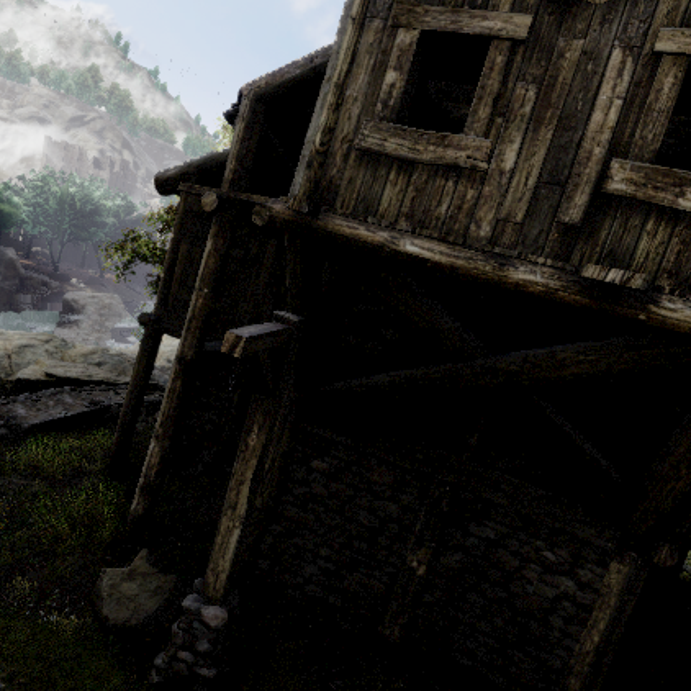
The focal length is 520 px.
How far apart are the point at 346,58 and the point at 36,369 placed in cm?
2054

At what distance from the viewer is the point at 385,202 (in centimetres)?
553

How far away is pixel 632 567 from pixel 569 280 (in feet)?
13.9

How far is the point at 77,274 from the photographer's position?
65311 millimetres

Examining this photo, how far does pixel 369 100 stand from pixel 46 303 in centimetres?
5450

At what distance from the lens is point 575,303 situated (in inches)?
197

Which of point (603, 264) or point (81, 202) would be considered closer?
point (603, 264)

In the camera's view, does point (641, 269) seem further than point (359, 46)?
No

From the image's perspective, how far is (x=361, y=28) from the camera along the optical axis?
18.1 feet

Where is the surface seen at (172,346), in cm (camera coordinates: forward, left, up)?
(3177, 1085, -7)

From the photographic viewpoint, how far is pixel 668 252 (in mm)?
4858

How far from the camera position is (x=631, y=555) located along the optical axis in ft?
22.7

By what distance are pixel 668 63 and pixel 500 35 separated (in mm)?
1439

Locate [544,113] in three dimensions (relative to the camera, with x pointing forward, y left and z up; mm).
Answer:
(5088, -1811, 2138)

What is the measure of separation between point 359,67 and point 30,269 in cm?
5999

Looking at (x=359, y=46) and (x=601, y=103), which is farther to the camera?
(x=359, y=46)

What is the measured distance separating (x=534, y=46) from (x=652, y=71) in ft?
3.36

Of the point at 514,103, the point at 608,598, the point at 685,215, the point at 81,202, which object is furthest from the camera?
the point at 81,202

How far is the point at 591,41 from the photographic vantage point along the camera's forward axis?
4995 millimetres

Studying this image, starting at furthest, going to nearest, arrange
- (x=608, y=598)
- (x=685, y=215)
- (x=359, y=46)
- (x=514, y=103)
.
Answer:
(x=608, y=598) > (x=359, y=46) > (x=514, y=103) > (x=685, y=215)

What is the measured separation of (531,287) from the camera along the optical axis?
507cm

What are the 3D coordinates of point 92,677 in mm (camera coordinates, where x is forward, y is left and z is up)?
(5813, 2981, -3894)

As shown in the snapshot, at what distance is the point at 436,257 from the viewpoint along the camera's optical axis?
5293 mm
